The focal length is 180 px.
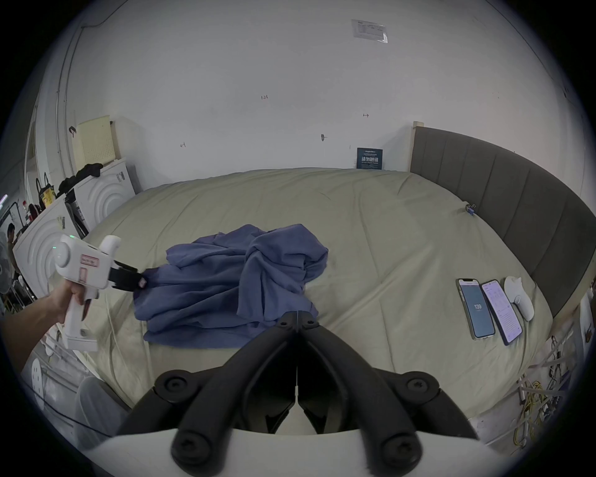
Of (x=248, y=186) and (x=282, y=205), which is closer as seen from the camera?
(x=282, y=205)

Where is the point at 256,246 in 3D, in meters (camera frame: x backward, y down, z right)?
(-0.266, 0.011, -0.065)

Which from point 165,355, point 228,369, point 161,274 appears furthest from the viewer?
point 161,274

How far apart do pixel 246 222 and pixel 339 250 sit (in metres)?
0.273

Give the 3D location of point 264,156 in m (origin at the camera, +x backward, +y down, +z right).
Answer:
(-1.048, -0.527, -0.215)

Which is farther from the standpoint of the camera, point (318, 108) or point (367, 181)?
point (318, 108)

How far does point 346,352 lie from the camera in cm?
6.4

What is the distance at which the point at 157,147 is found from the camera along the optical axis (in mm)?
971

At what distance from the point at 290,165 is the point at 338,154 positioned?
315mm

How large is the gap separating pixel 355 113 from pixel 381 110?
0.589ft

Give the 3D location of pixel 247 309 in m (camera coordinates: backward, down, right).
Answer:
(-0.220, 0.096, -0.068)

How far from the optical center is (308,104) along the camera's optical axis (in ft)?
2.787

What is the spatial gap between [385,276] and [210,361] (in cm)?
33.5

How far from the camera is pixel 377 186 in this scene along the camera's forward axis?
67.7cm

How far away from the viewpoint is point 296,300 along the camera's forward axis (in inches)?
9.07

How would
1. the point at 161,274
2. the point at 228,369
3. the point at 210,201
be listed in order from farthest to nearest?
the point at 210,201, the point at 161,274, the point at 228,369

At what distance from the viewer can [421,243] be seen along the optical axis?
367 mm

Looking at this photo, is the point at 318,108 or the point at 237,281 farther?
the point at 318,108

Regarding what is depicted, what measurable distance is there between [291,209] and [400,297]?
39.0 centimetres

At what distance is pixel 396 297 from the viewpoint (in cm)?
27.0

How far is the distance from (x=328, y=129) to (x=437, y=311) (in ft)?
3.488

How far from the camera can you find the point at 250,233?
1.295ft

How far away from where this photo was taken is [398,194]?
59.6 centimetres
